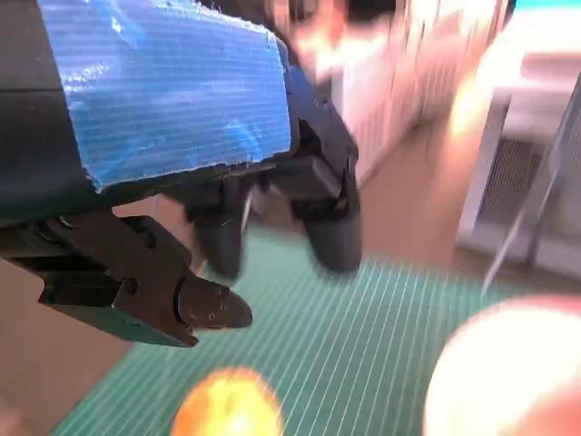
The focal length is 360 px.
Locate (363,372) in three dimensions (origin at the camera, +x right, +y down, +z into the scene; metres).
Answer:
(0.064, 0.132, 0.306)

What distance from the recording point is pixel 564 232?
1003 millimetres

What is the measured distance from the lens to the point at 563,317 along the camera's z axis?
23.2cm

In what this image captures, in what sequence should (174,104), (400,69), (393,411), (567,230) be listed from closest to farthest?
(174,104)
(393,411)
(567,230)
(400,69)

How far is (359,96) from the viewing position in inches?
51.39

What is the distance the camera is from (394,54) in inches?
57.60

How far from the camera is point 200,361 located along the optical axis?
32.1 cm

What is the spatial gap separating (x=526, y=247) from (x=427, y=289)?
0.95 meters

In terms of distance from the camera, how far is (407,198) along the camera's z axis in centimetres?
165.3

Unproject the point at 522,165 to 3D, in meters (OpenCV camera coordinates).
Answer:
(0.678, -0.159, 1.027)

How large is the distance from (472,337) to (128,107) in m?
0.24

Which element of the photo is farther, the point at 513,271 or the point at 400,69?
the point at 400,69

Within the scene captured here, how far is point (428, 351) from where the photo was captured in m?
0.32

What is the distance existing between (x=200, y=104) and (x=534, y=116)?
1.07 meters

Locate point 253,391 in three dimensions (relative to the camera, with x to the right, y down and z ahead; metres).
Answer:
(-0.025, 0.121, 0.251)

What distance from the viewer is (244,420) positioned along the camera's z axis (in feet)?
0.79

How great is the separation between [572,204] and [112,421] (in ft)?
3.67

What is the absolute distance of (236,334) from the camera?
13.53 inches

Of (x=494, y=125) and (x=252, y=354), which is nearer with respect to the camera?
(x=252, y=354)

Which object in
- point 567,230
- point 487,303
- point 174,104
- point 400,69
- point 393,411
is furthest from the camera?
point 400,69

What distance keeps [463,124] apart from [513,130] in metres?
1.50

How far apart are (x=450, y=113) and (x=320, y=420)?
8.369 feet

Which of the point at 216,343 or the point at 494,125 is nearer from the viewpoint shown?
the point at 216,343
